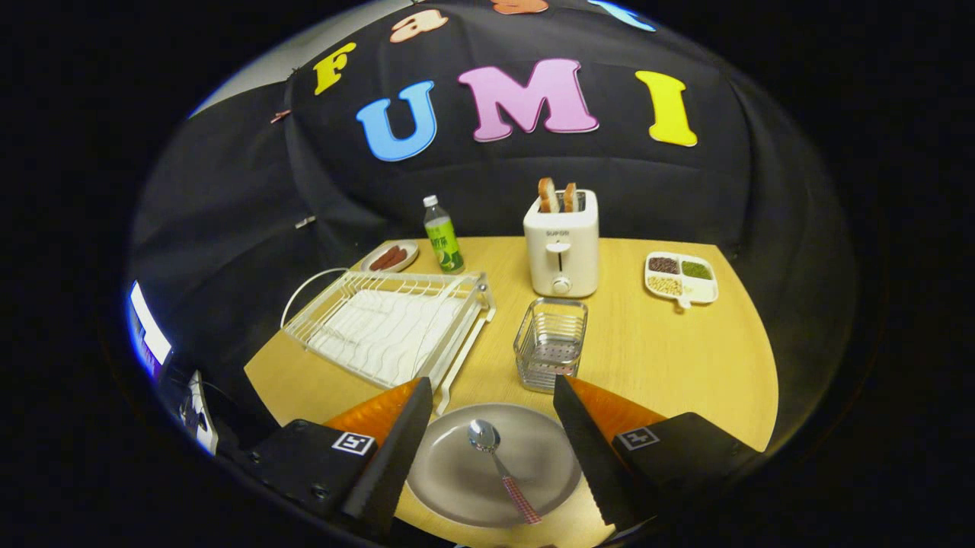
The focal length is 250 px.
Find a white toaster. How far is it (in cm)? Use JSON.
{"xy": [560, 233], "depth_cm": 36.2}
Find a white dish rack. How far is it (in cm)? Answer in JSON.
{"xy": [391, 324], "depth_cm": 46.4}
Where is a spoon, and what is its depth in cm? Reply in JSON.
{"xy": [489, 444], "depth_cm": 22.7}
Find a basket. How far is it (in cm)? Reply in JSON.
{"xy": [550, 336], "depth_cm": 35.5}
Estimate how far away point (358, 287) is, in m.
0.607
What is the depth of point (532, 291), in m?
0.488
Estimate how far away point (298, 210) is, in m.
0.835
